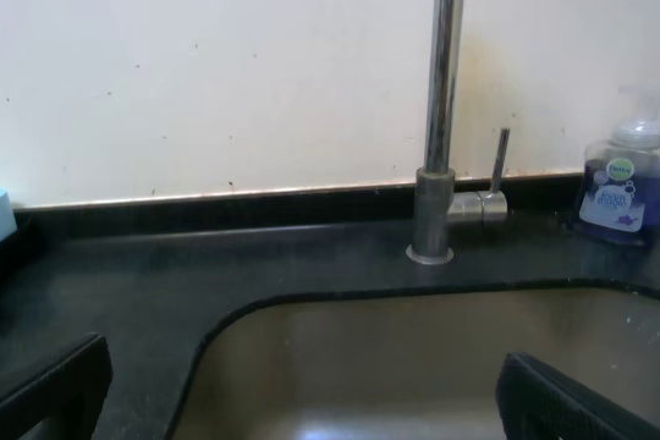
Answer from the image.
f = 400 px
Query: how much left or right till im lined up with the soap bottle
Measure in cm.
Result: right by 31.7
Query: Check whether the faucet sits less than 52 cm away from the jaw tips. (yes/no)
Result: yes
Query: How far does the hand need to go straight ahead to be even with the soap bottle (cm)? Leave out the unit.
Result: 30.7
